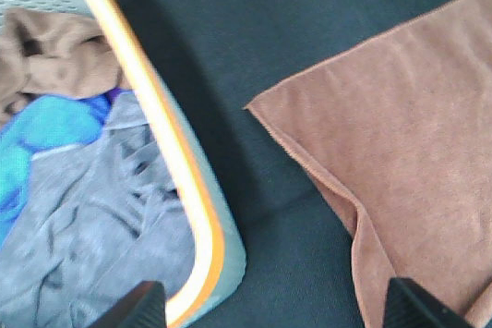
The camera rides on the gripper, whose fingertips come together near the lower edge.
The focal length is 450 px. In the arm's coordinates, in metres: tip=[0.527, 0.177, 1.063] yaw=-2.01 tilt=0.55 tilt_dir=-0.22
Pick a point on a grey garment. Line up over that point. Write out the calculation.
Grey garment: pixel (100, 221)
Going straight down, the gripper lands at: (310, 283)
Gap right in the image ≈ -0.179 m
Gap up in the image ≈ 0.051 m
Image right, in the arm's axes = (cos(yaw), sin(yaw)) = (cos(-2.01), sin(-2.01)) = (-0.425, -0.905)
Image up, in the arm's axes = (-sin(yaw), cos(yaw)) = (0.905, -0.425)
Move = gap right × image right + gap up × image up = -0.179 × (-0.425, -0.905) + 0.051 × (0.905, -0.425) = (0.122, 0.140) m
Target = tip + move = (0.527, 0.177) + (0.122, 0.140) = (0.649, 0.317) m
Distance to move = √(0.122² + 0.140²) = 0.186 m
Lined up before the move (within 0.02 m)? 0.186 ≥ 0.02, so no
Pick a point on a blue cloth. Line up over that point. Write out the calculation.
Blue cloth: pixel (31, 148)
Going straight down, the gripper lands at: (310, 283)
Gap right in the image ≈ -0.261 m
Gap up in the image ≈ 0.122 m
Image right, in the arm's axes = (cos(yaw), sin(yaw)) = (cos(-2.01), sin(-2.01)) = (-0.425, -0.905)
Image up, in the arm's axes = (-sin(yaw), cos(yaw)) = (0.905, -0.425)
Move = gap right × image right + gap up × image up = -0.261 × (-0.425, -0.905) + 0.122 × (0.905, -0.425) = (0.221, 0.184) m
Target = tip + move = (0.527, 0.177) + (0.221, 0.184) = (0.748, 0.361) m
Distance to move = √(0.221² + 0.184²) = 0.288 m
Lined up before the move (within 0.02 m)? 0.288 ≥ 0.02, so no
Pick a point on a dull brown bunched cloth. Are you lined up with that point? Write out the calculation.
Dull brown bunched cloth: pixel (49, 50)
Going straight down, the gripper lands at: (310, 283)
Gap right in the image ≈ -0.257 m
Gap up in the image ≈ 0.223 m
Image right, in the arm's axes = (cos(yaw), sin(yaw)) = (cos(-2.01), sin(-2.01)) = (-0.425, -0.905)
Image up, in the arm's axes = (-sin(yaw), cos(yaw)) = (0.905, -0.425)
Move = gap right × image right + gap up × image up = -0.257 × (-0.425, -0.905) + 0.223 × (0.905, -0.425) = (0.311, 0.138) m
Target = tip + move = (0.527, 0.177) + (0.311, 0.138) = (0.838, 0.315) m
Distance to move = √(0.311² + 0.138²) = 0.340 m
Lined up (within 0.02 m)? 0.340 ≥ 0.02, so no
